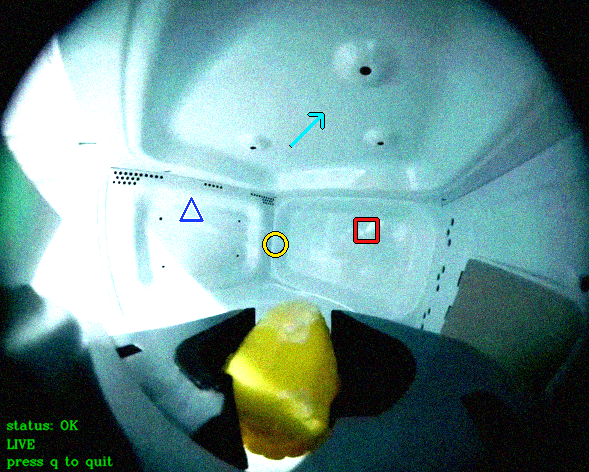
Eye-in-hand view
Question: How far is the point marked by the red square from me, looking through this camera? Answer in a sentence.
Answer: The camera is separated from the point marked by the red square by 19.8 centimeters.

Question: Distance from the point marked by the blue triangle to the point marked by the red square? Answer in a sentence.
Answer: The point marked by the red square and the point marked by the blue triangle are 25.3 centimeters apart.

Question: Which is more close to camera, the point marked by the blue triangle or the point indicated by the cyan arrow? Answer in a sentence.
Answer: Of the point marked by the blue triangle and the point indicated by the cyan arrow, the shallower in depth is the point indicated by the cyan arrow.

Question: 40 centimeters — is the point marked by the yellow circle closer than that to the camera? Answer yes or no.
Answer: Yes.

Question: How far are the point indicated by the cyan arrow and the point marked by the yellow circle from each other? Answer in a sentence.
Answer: The distance separating the point indicated by the cyan arrow and the point marked by the yellow circle is roughly 24.3 centimeters.

